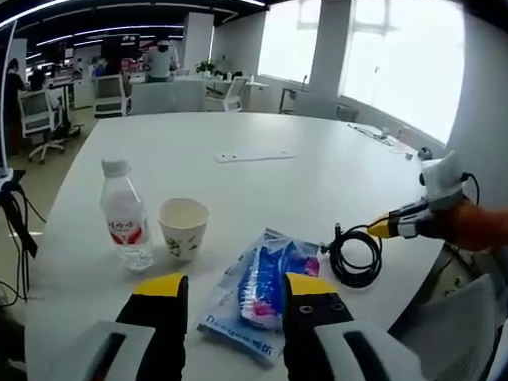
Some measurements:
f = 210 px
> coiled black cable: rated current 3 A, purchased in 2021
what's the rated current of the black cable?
3 A
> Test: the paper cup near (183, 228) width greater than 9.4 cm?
no
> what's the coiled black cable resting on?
The coiled black cable is resting on the white table.
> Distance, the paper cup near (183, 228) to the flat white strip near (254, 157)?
approximately 44.8 cm
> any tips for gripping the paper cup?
Grip gently, it crushes easily.
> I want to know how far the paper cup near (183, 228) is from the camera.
approximately 25.8 cm
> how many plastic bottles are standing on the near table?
There is one plastic bottle standing on the table.
